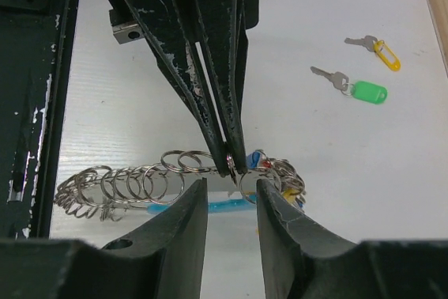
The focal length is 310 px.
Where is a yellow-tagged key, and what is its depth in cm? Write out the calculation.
Location: (384, 53)
Edge pixels: (376, 43), (398, 70)
Size in the image = sqrt((398 - 376)^2 + (70 - 43)^2) = 35 px
Physical size ≈ 4.7 cm
Distance = focal length * physical size / size in the image = 310 * 4.7 / 35 = 41.6 cm
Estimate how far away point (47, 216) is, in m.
0.260
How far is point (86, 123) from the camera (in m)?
0.291
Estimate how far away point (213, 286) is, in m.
0.278
